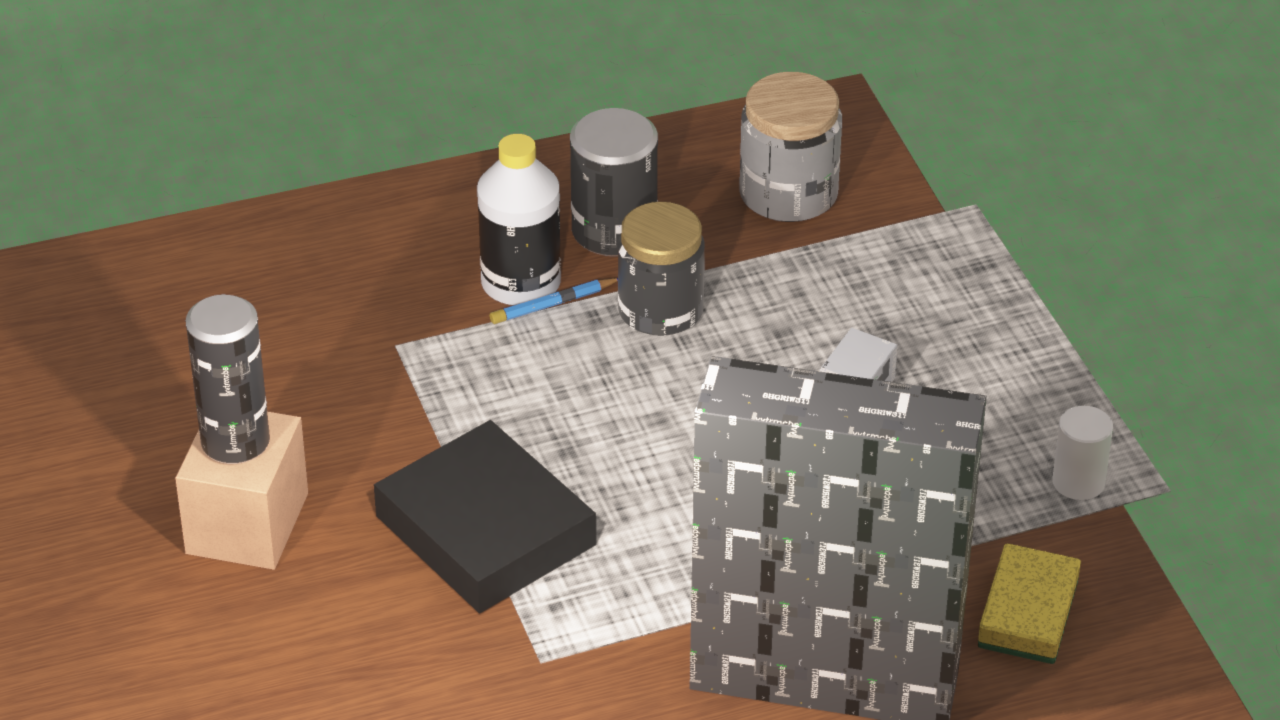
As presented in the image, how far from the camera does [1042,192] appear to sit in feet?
13.784

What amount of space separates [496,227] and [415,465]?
246 millimetres

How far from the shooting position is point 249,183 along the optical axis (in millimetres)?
4211

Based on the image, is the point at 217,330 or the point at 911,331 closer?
the point at 217,330

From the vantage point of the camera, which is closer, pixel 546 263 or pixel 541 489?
pixel 541 489

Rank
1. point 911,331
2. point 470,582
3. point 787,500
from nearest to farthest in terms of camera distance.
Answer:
1. point 787,500
2. point 470,582
3. point 911,331

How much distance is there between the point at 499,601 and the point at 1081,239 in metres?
1.771

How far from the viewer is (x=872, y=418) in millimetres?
2263

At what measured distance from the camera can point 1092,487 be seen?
2601mm

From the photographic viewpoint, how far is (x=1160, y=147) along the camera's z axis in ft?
14.002

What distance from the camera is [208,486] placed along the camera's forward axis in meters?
2.506

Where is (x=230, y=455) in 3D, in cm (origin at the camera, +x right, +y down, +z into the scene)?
(-31.2, 7.3, 250.7)

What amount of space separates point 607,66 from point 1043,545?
1925mm

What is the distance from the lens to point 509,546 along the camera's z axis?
2.520 meters

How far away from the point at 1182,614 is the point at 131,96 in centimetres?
218.6

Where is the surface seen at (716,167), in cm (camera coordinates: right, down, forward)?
(6.8, -17.0, 291.1)

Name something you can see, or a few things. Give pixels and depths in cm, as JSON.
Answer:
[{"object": "jar", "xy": [661, 269], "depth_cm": 269.4}, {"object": "pencil", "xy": [550, 300], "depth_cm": 276.8}]

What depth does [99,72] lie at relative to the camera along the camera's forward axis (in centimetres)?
437.8
